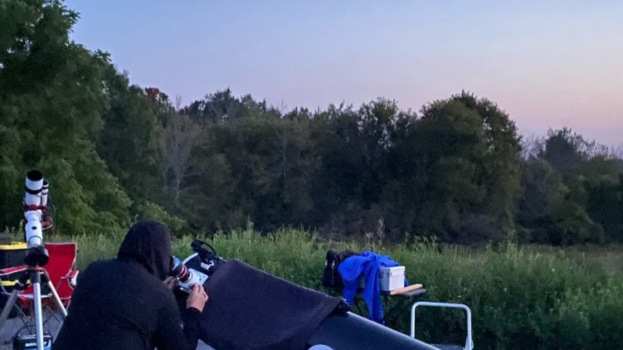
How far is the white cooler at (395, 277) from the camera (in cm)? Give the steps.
Endpoints: (393, 266), (393, 292)
True size ≈ 23.4 cm
Size in pixels = 292 - 266 = 26 px
Focal length ≈ 790 px
Distance = focal length · true size / size in pixels = 790 · 23.4 / 26 = 711.0 cm
